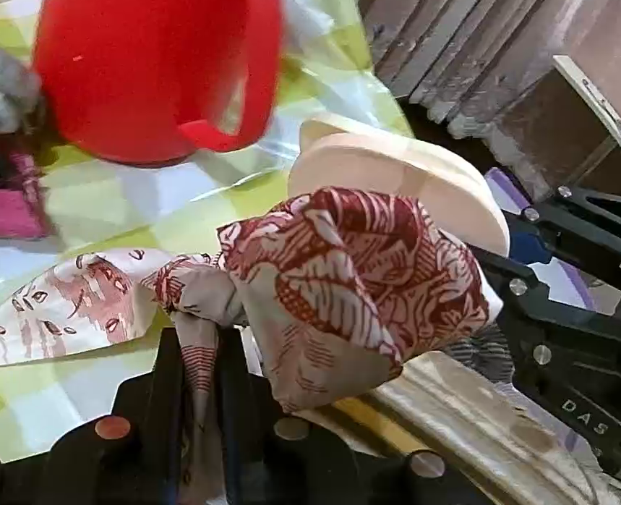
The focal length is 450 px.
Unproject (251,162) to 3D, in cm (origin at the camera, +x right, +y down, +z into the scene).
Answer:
(-4.0, -6.2, 30.2)

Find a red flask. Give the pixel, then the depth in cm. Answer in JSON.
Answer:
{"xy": [176, 13], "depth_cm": 17.8}

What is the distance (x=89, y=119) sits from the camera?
21.5 centimetres

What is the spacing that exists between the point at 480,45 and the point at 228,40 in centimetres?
167.3

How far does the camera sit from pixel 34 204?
19.3 cm

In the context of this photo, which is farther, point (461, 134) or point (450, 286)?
point (461, 134)

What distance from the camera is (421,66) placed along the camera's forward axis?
1.612m

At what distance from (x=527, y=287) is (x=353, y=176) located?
7.6cm

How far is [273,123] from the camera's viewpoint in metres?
0.338

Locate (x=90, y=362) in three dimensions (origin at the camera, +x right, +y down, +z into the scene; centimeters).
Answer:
(-9.7, 5.2, 18.0)

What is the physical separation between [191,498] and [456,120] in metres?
1.925

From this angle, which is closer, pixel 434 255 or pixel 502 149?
pixel 434 255

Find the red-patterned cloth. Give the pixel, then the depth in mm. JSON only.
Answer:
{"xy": [349, 288], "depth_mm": 89}

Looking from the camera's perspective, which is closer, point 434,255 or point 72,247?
point 434,255

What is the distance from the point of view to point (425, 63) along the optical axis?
1.603m

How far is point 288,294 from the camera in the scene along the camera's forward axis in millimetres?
93

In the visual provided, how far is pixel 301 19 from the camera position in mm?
384

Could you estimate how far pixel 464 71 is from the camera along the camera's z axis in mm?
1635

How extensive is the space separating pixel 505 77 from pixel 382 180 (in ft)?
5.855
